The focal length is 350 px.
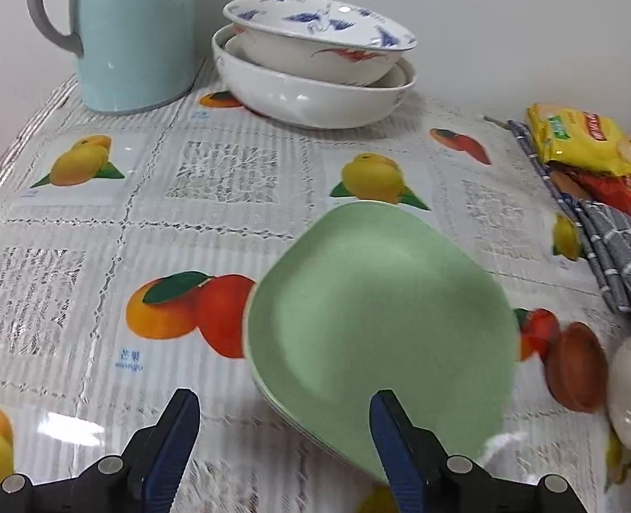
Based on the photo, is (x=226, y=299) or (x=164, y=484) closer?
(x=164, y=484)

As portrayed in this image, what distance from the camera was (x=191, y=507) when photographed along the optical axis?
0.13 metres

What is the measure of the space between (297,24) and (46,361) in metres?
0.40

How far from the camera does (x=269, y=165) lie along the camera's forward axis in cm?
27.2

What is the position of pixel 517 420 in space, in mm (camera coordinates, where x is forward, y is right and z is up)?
(192, 142, -105)

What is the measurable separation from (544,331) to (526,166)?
260mm

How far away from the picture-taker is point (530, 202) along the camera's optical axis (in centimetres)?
34.1

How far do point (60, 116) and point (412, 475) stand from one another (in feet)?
1.34

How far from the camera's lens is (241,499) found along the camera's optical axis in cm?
13.7

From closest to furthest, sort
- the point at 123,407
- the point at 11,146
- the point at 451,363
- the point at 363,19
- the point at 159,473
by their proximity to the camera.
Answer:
the point at 159,473 → the point at 123,407 → the point at 451,363 → the point at 11,146 → the point at 363,19

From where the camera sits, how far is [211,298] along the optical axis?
196 millimetres

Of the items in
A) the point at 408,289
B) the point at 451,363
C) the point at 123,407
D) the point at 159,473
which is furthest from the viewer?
the point at 408,289

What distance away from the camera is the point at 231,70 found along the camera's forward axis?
25.3 cm

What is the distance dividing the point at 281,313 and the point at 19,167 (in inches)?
10.95

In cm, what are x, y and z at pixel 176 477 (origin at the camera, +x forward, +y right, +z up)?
(7.6, -3.7, -5.9)

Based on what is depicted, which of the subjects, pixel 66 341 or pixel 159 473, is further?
pixel 66 341

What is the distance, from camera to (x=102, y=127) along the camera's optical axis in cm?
27.1

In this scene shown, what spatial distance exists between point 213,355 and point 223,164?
6.03 inches

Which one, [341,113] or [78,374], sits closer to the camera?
[78,374]

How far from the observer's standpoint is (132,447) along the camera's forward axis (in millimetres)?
71

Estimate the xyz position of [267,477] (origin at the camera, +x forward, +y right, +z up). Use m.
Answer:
(0.147, -0.022, -0.108)

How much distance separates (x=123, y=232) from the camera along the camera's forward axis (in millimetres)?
209

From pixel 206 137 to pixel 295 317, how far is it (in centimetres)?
18.5
